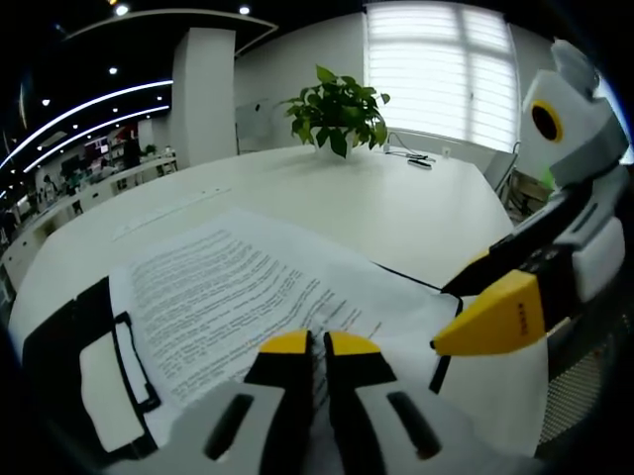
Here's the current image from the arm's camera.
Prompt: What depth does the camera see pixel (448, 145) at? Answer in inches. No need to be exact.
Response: About 67 in

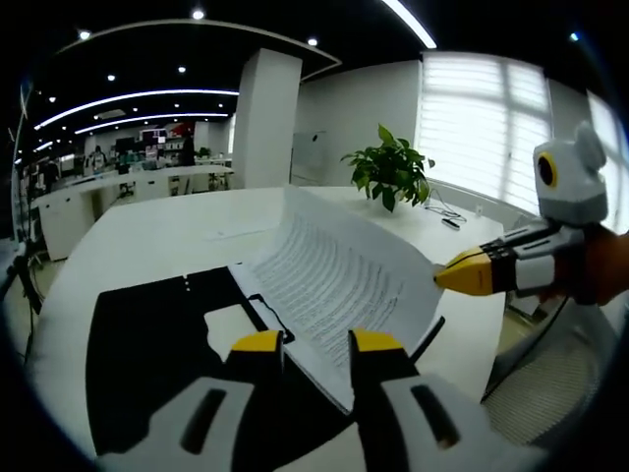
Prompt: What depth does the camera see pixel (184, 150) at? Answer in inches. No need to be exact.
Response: About 133 in

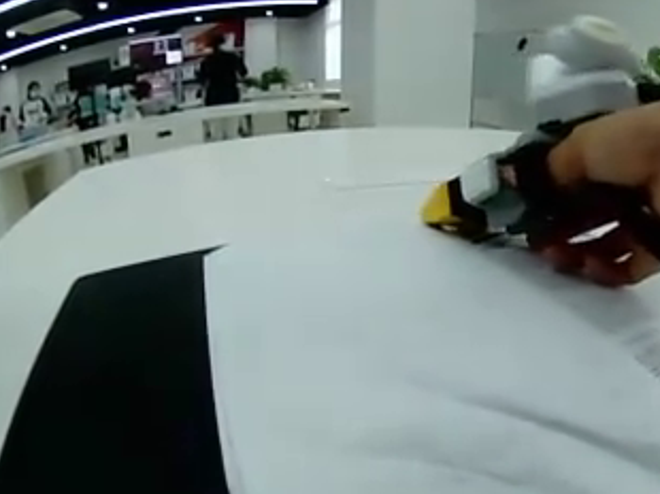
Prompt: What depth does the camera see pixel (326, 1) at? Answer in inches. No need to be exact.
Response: About 256 in

